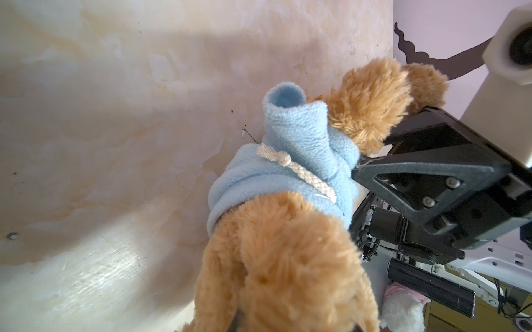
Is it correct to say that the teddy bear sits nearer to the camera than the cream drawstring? yes
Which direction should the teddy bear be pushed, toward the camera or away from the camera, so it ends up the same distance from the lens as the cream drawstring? away from the camera
